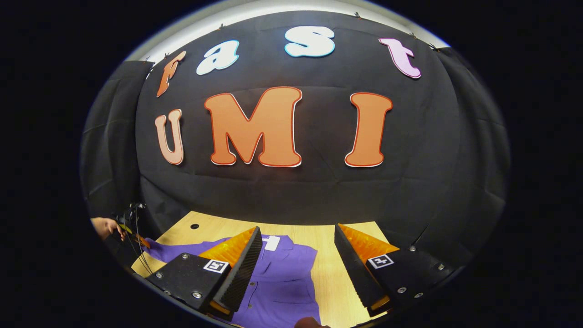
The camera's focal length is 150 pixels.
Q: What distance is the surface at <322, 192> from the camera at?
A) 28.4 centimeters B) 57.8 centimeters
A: B
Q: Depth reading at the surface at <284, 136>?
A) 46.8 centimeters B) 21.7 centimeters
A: A
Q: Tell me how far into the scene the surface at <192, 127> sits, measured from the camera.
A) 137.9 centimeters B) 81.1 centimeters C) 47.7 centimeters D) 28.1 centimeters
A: C
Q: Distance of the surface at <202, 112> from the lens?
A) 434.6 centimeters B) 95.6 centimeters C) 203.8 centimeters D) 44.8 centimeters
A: D
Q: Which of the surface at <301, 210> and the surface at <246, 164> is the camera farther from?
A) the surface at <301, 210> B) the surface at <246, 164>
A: A
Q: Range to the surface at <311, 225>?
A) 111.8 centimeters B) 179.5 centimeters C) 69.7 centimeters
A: C
